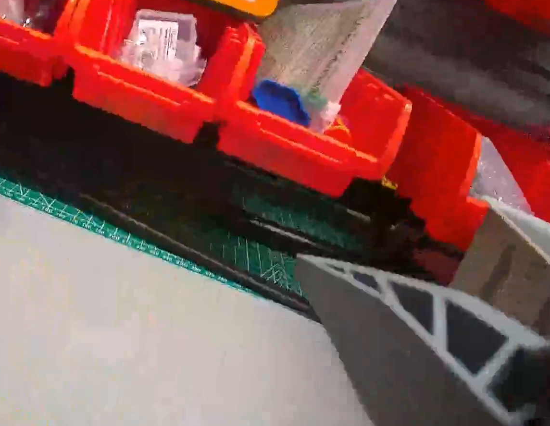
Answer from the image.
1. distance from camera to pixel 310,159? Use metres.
0.285m
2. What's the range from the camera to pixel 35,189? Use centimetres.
30.6cm
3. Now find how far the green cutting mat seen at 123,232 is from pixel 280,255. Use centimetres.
13.6cm
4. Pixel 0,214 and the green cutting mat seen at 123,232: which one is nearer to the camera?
pixel 0,214
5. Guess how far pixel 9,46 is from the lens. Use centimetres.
23.6cm
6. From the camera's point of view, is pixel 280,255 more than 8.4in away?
yep
